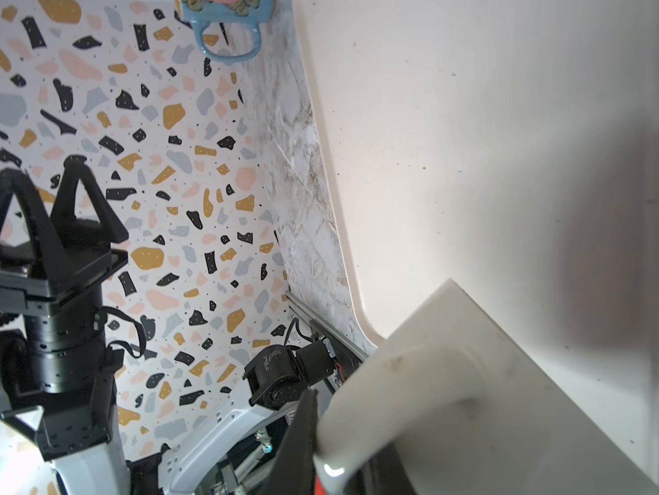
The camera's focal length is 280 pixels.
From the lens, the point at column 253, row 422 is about 45.1 cm away.
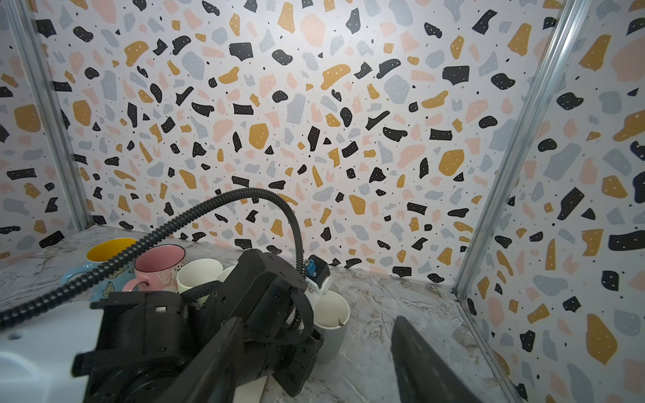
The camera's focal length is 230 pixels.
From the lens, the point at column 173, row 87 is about 59.0 cm away.
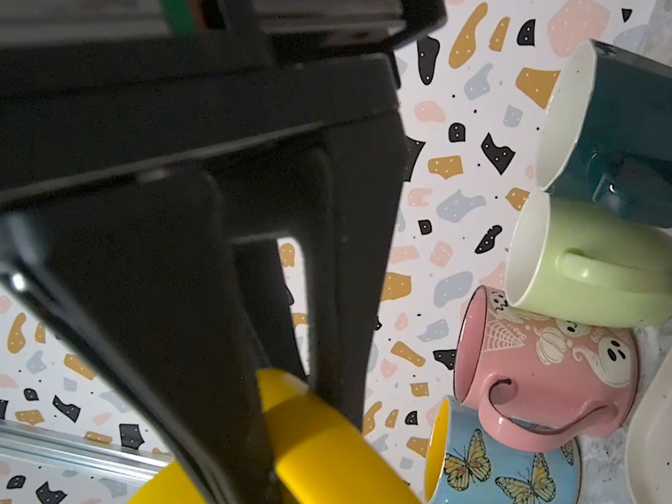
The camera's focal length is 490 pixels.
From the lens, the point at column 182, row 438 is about 7.5 cm away.
